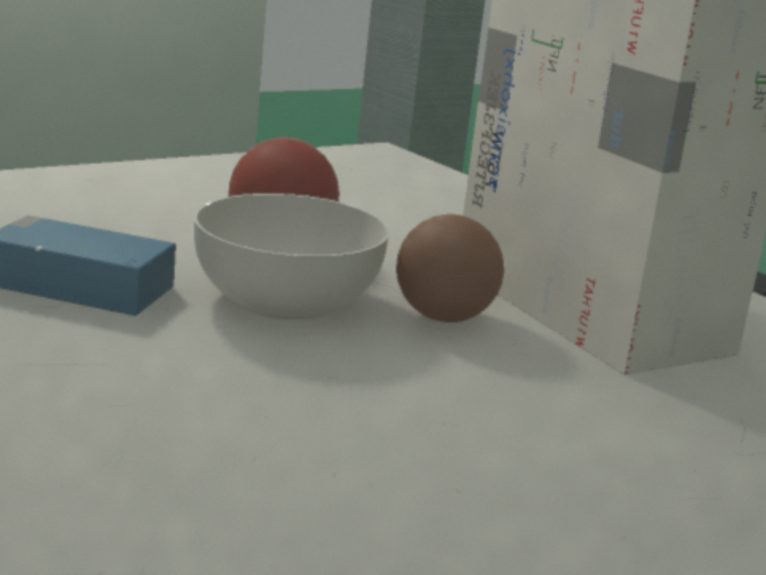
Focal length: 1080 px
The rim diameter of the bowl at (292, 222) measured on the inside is 9.9 cm.
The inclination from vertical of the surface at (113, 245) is 90 deg.
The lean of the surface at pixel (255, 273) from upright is 9 deg.
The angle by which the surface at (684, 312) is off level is 90 deg.
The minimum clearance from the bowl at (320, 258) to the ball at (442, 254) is 0.6 cm.
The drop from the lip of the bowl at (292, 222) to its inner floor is 4.0 cm.
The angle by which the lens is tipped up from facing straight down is 69 deg.
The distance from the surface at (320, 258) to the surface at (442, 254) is 6.4 cm.
